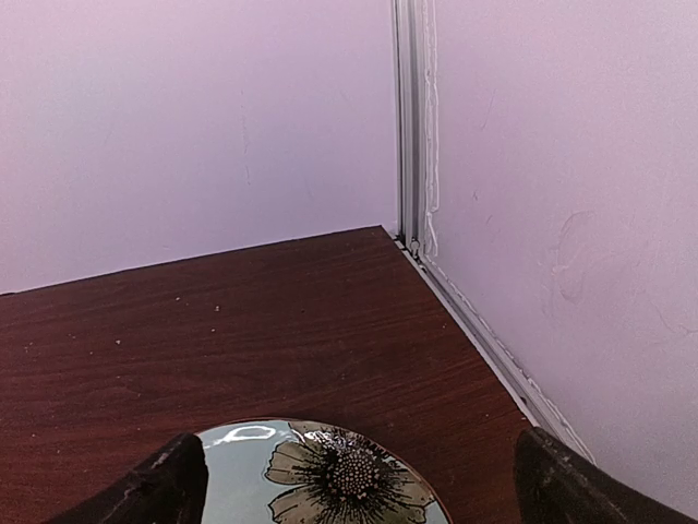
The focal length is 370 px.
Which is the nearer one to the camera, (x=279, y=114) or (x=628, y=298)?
(x=628, y=298)

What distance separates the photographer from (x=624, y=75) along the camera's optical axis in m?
0.16

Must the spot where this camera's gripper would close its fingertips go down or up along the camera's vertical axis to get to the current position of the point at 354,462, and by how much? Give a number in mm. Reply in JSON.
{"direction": "down", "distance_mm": 63}

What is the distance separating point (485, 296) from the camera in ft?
1.27

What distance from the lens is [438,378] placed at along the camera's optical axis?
0.27 metres

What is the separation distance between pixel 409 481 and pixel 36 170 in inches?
21.42

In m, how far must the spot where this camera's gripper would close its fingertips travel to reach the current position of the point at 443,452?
0.15

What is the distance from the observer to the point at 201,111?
39.6 cm

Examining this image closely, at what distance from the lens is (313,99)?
42.5cm

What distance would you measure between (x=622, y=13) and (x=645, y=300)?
0.580ft

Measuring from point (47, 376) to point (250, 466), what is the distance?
0.822 feet

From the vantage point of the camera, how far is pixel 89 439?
0.21 m

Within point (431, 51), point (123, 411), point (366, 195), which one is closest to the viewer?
point (123, 411)

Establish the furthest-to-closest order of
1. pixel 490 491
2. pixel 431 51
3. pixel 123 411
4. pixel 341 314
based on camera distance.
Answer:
pixel 431 51
pixel 341 314
pixel 123 411
pixel 490 491

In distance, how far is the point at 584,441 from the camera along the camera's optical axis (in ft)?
0.78

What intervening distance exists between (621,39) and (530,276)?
8.26 inches

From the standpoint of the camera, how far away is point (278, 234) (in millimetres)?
490

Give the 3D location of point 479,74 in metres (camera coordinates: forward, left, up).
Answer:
(0.319, -0.123, 0.181)

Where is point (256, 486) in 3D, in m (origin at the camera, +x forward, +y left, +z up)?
(0.186, 0.058, -0.135)

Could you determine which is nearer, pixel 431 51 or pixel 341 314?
pixel 341 314

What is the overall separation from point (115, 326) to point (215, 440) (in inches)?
8.70

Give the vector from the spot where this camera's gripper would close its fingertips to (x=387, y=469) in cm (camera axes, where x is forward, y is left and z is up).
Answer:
(9.3, -1.7, -6.4)

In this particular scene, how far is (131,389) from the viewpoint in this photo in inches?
10.38

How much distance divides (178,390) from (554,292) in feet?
1.04

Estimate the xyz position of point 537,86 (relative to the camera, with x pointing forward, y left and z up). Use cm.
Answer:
(24.6, -14.4, 13.5)

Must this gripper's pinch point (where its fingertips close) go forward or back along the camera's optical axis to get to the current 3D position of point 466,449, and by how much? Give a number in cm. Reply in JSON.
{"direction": "forward", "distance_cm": 11.9}

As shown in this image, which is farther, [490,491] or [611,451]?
[611,451]
